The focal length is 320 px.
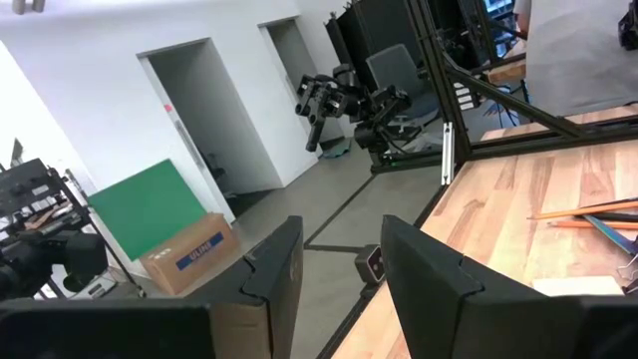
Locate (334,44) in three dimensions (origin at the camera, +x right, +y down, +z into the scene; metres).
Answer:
(0.239, -1.858, 4.466)

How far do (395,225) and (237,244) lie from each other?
339.0 cm

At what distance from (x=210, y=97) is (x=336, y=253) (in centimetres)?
291.3

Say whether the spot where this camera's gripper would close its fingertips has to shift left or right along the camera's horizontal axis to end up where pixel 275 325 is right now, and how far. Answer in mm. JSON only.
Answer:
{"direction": "left", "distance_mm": 19}

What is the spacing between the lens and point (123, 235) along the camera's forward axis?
297.4 cm

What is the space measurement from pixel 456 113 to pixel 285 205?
3.124m

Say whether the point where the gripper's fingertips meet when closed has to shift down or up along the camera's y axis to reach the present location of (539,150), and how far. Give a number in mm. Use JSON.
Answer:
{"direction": "up", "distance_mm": 79}

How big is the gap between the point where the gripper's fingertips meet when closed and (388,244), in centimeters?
1.6

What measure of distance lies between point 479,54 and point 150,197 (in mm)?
3162

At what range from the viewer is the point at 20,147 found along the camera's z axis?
310.7 centimetres

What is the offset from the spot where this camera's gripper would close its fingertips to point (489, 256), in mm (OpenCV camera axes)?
(239, 94, 356)

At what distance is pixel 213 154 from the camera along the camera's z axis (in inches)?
179.80

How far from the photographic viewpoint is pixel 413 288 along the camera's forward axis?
8.1cm

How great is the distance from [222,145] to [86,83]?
5.721 ft

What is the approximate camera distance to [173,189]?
337.2cm

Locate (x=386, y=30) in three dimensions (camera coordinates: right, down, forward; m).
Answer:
(0.759, -1.629, 3.539)

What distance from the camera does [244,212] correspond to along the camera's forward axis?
4181mm

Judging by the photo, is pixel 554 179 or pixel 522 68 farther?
pixel 522 68

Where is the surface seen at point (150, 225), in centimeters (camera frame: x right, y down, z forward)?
(-163.2, 45.8, 315.0)

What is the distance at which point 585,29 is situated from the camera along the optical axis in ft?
2.527

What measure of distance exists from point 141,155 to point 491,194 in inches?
134.20

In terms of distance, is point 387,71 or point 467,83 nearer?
point 467,83

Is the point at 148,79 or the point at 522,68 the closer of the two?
the point at 522,68

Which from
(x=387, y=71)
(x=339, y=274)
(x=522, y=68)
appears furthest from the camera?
(x=387, y=71)

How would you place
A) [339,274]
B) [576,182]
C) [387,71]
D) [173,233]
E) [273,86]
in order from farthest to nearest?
[273,86] > [173,233] > [387,71] > [339,274] > [576,182]

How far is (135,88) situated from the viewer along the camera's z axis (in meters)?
3.296

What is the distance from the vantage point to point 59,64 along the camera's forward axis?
2.866m
